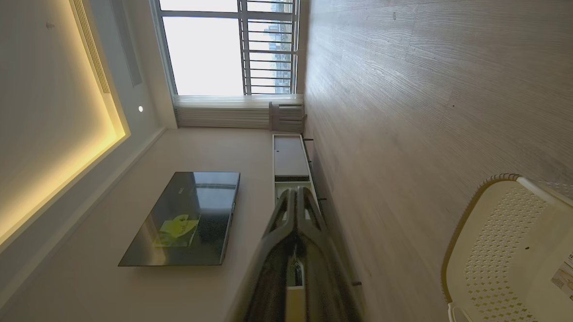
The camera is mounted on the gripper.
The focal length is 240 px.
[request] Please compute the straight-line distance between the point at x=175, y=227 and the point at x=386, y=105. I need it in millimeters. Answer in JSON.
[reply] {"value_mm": 1883}
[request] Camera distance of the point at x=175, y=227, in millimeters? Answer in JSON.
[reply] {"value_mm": 2046}
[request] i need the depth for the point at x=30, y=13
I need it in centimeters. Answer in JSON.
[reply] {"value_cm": 221.9}
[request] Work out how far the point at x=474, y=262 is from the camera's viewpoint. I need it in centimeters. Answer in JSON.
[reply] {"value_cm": 42.5}
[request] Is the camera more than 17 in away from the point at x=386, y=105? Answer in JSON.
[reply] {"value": true}
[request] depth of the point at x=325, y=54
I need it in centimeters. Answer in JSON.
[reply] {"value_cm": 225.1}
